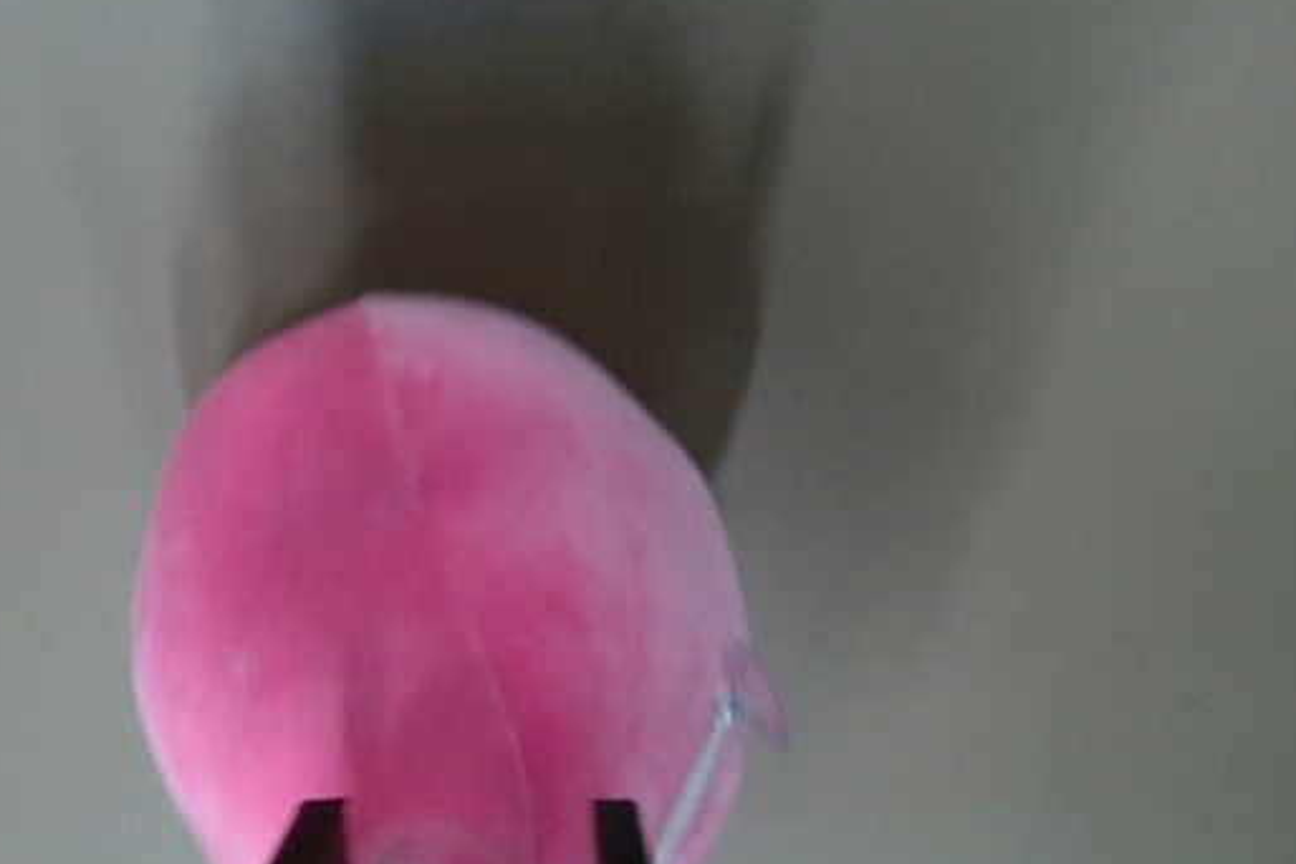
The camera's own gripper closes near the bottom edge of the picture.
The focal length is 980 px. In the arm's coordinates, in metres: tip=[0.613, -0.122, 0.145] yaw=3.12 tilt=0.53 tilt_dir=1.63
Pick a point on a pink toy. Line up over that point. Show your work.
Pink toy: at (438, 584)
Spot straight below the gripper: (467, 849)
Offset right in the image ≈ -0.003 m
Offset up in the image ≈ 0.023 m
Image right, in the arm's axes = (cos(yaw), sin(yaw)) = (cos(3.12), sin(3.12)) = (-1.000, 0.022)
Image up, in the arm's axes = (-sin(yaw), cos(yaw)) = (-0.022, -1.000)
Move = offset right * image right + offset up * image up = -0.003 * (-1.000, 0.022) + 0.023 * (-0.022, -1.000) = (0.002, -0.023) m
New position = tip + move = (0.613, -0.122) + (0.002, -0.023) = (0.615, -0.145) m
Distance to move = sqrt(0.002^2 + (-0.023)^2) = 0.023 m
Lined up before the move (within 0.02 m)? 0.023 >= 0.02, so no
